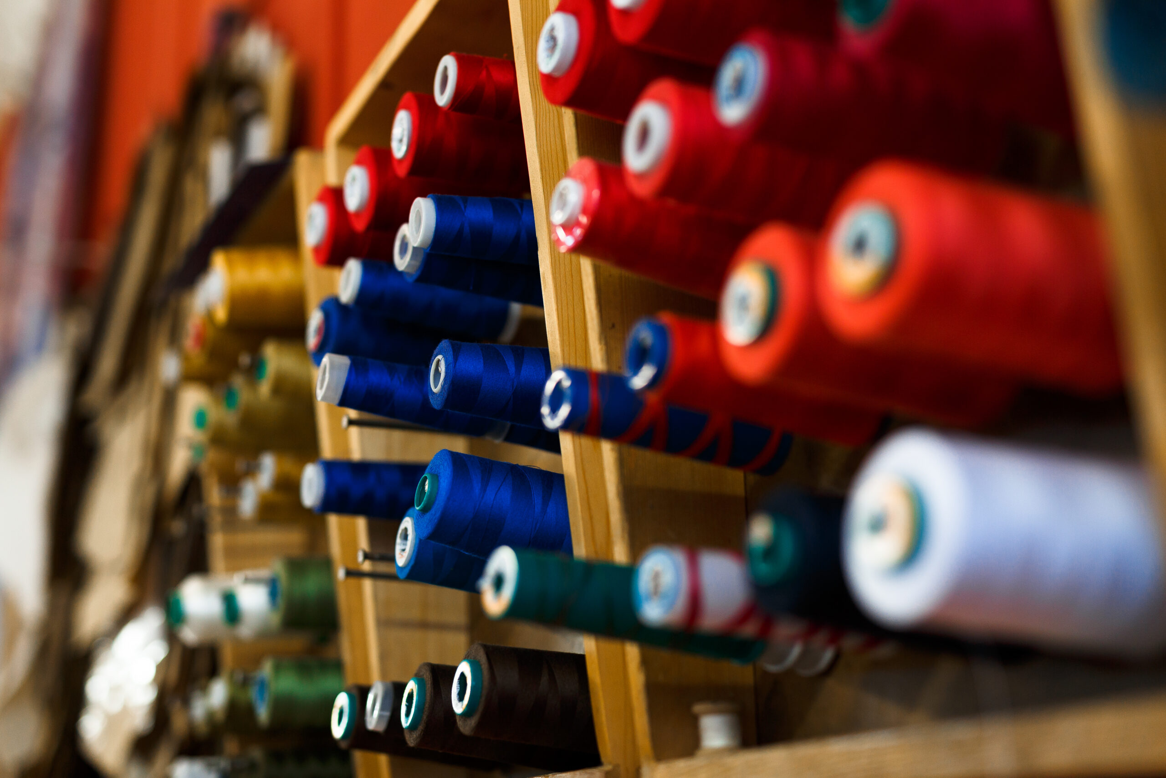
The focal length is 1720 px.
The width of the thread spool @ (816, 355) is 54 mm.
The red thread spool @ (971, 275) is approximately 59 mm in width.
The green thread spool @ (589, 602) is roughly 28 mm across.
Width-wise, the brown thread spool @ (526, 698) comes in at 45 mm.
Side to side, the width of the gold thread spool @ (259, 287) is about 63 mm.
